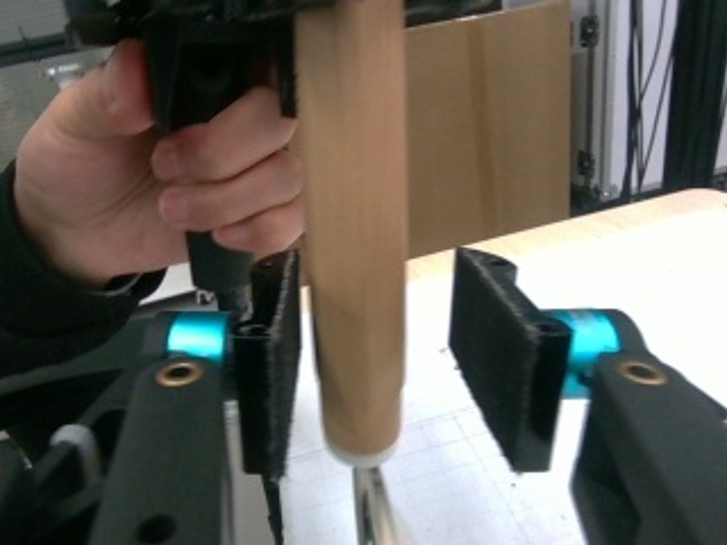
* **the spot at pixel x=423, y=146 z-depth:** 188.3 cm
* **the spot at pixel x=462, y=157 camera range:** 194.2 cm
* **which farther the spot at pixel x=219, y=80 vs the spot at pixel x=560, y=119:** The spot at pixel x=560, y=119
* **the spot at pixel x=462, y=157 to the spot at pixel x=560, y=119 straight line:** 42.9 cm
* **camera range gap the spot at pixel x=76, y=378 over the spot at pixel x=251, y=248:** 16.0 cm
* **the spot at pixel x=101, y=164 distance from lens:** 19.0 cm
